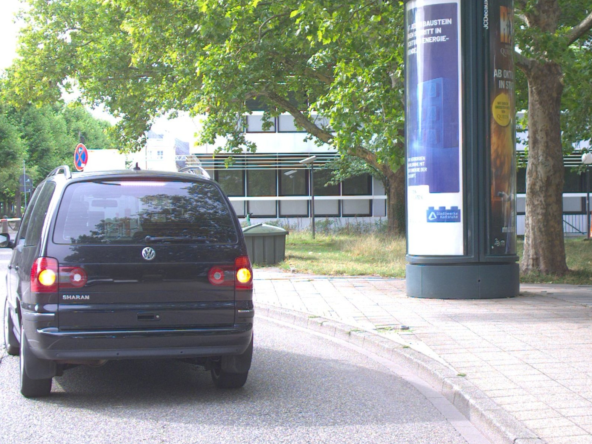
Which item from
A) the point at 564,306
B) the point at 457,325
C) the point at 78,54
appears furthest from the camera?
the point at 78,54

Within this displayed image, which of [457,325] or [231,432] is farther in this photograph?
[457,325]

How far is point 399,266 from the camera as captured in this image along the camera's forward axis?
24604 millimetres

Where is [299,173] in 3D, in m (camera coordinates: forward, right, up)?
(61.11, 0.18, 2.31)

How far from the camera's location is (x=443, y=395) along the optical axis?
33.0 ft

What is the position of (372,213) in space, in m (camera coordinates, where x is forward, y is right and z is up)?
(57.11, 3.40, 0.38)

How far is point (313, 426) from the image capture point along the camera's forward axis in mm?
8718

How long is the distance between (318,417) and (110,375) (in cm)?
151

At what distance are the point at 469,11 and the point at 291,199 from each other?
40.1 meters

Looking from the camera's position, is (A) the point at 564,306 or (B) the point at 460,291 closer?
(A) the point at 564,306

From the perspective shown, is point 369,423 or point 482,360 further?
point 482,360

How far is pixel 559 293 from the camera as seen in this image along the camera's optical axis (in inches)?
727

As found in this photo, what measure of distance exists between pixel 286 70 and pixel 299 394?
31.9 metres

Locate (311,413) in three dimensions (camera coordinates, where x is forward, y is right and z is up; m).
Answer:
(9.18, 0.11, -1.35)

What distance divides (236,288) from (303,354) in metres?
3.46

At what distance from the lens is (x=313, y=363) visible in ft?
38.7

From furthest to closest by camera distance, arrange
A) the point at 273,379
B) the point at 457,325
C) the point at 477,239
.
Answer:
the point at 477,239 → the point at 457,325 → the point at 273,379

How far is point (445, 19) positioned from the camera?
16939 mm

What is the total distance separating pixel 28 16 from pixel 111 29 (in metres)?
2.51

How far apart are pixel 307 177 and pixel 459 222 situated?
44.3m

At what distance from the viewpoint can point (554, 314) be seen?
48.1 ft

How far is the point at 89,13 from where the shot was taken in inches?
1509

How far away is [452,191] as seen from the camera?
667 inches
